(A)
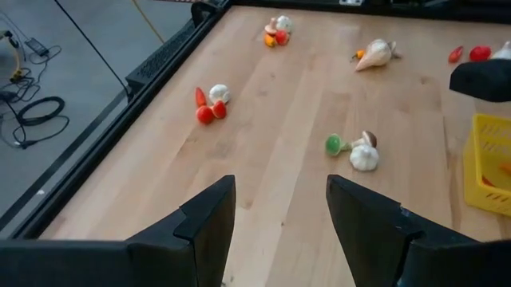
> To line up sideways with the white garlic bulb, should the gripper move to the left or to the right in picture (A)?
Right
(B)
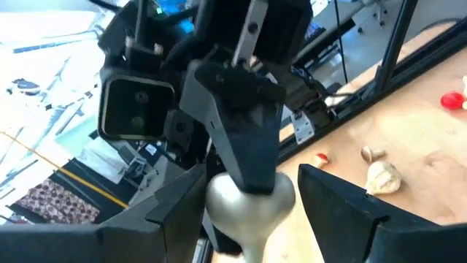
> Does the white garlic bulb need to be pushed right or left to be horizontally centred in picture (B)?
Left
